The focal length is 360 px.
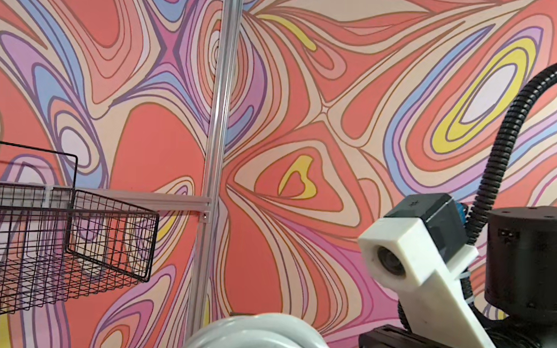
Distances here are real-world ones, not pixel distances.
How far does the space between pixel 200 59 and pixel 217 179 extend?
0.262 meters

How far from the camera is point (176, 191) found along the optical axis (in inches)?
31.33

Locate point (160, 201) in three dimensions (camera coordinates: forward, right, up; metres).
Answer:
(0.718, -0.241, -0.055)

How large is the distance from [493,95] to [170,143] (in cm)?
64.3

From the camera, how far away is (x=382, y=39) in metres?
0.799

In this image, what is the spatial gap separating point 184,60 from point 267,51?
204 millimetres

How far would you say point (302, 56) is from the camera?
33.81 inches

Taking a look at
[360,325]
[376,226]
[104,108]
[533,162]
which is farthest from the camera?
[360,325]

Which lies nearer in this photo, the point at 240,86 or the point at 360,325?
the point at 360,325

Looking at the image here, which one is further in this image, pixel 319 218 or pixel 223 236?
pixel 223 236

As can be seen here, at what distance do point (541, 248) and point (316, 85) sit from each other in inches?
25.98

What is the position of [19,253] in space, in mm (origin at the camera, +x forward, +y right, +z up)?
(473, -361, -104)

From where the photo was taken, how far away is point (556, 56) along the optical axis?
69.9 cm

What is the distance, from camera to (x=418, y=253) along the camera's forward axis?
18.2 centimetres

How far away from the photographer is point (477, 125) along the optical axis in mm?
726

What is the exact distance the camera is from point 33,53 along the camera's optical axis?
492 millimetres

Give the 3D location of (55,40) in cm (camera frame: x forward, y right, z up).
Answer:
(52.3, -31.8, 17.5)

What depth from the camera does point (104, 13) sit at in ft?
1.970

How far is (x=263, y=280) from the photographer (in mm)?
841

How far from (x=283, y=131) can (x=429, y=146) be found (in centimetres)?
31.7

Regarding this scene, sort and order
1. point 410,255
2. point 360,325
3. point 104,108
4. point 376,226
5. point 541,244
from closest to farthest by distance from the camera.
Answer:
point 410,255 → point 376,226 → point 541,244 → point 104,108 → point 360,325

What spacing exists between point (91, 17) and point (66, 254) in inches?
13.63
